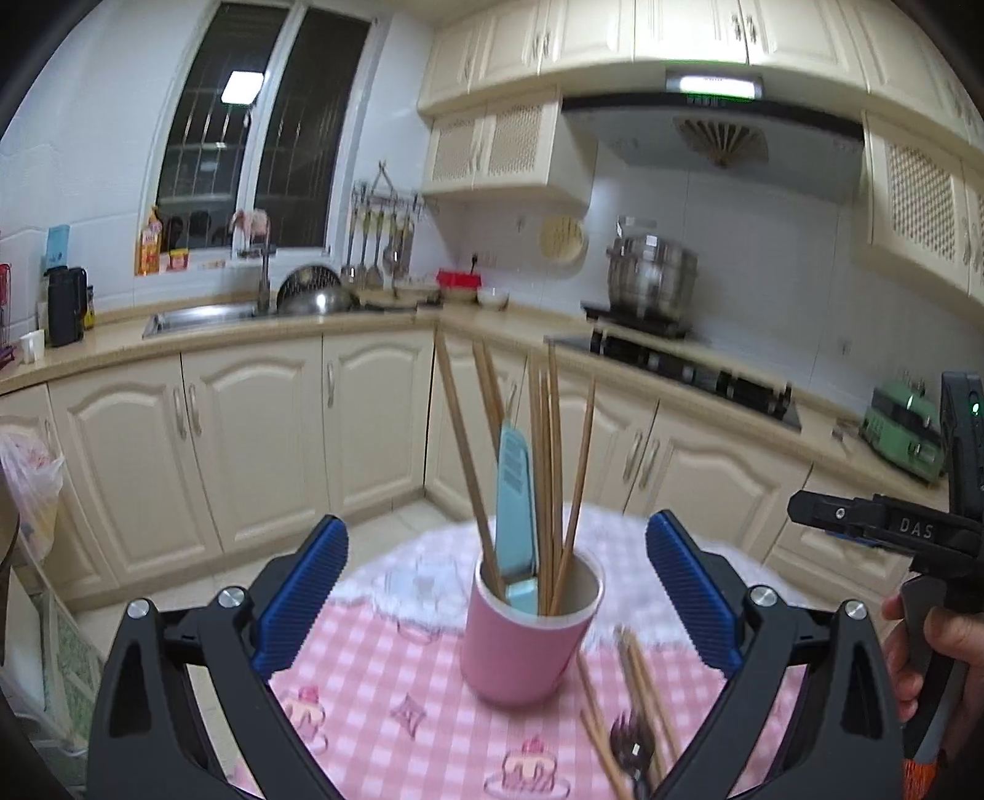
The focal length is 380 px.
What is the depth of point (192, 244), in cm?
102.8
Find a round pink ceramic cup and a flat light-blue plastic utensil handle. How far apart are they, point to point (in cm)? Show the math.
Round pink ceramic cup: pixel (529, 634), depth ≈ 18.0 cm
Flat light-blue plastic utensil handle: pixel (515, 505), depth ≈ 23.9 cm
Offset across the image ≈ 6.1 cm
Depth offset = 23.9 - 18.0 = 5.9 cm
Straight-line distance = sqrt(offset across the image^2 + depth offset^2) = sqrt(6.1^2 + 5.9^2) = 8.5 cm
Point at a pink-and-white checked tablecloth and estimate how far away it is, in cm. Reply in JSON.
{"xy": [345, 714], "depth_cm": 18.2}
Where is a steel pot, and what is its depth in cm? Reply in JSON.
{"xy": [652, 274], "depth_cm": 96.7}
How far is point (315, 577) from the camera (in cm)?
8.6
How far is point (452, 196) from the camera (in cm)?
160.4
